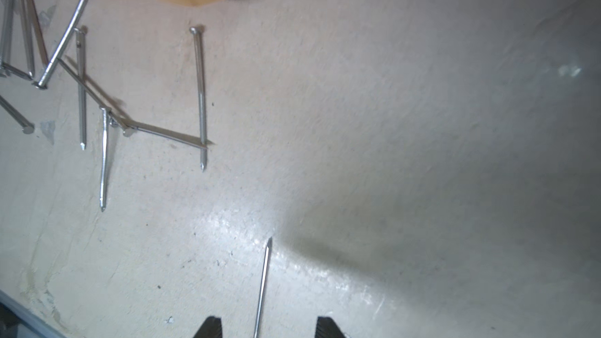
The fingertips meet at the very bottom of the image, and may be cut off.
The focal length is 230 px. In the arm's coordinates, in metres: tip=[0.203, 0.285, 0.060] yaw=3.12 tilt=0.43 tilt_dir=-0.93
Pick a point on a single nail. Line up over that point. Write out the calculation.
Single nail: at (261, 292)
Where the gripper would land: (291, 275)
Error right in the image ≈ -0.020 m
Error up in the image ≈ -0.014 m
Image right, in the arm's axes = (cos(yaw), sin(yaw)) = (cos(3.12), sin(3.12)) = (-1.000, 0.022)
Image up, in the arm's axes = (-sin(yaw), cos(yaw)) = (-0.022, -1.000)
Move = error right × image right + error up × image up = -0.020 × (-1.000, 0.022) + (-0.014) × (-0.022, -1.000) = (0.020, 0.014) m
New position = tip + move = (0.203, 0.285) + (0.020, 0.014) = (0.223, 0.299) m
Distance to move = √(0.020² + 0.014²) = 0.024 m
Lined up before moving (within 0.02 m)? 0.024 ≥ 0.02, so no
